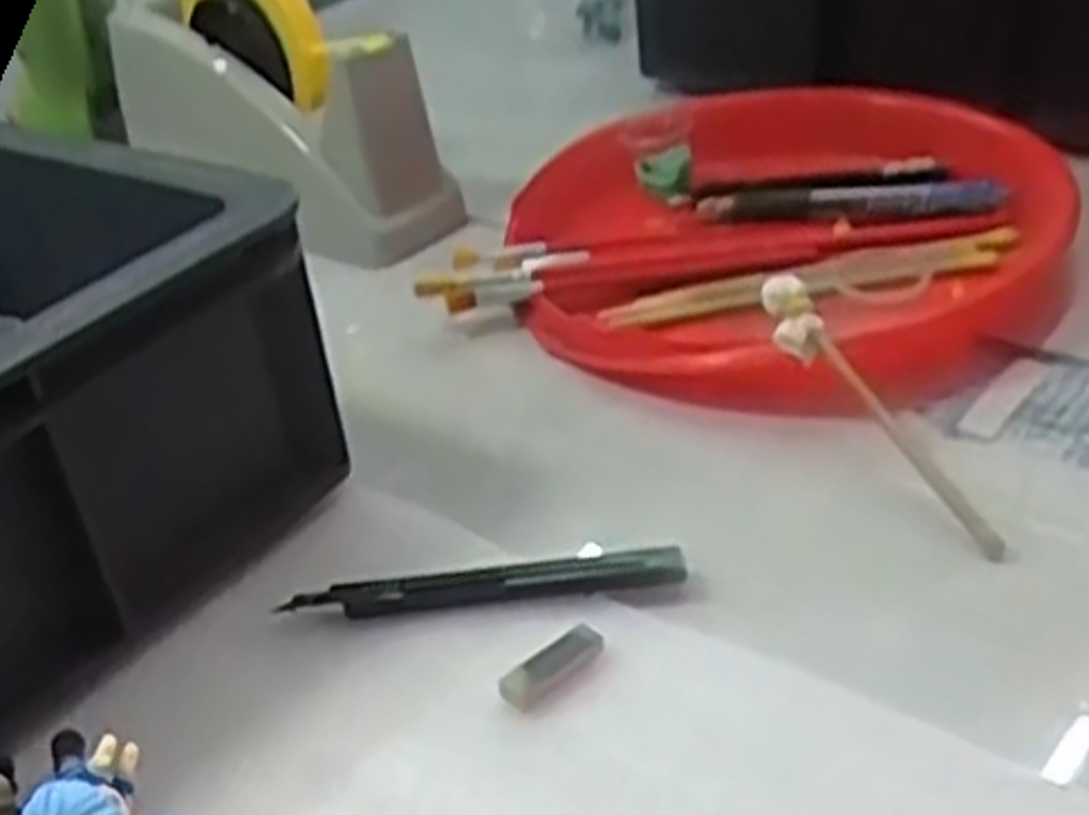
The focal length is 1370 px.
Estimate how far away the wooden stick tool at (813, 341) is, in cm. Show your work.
Edges: (769, 277), (987, 560)
Physical size across the view ≈ 12.9 cm
Apparent size = sqrt((987 - 769)^2 + (560 - 277)^2) = 357 px
Distance = focal length * physical size / apparent size = 1370 * 12.9 / 357 = 49.5 cm
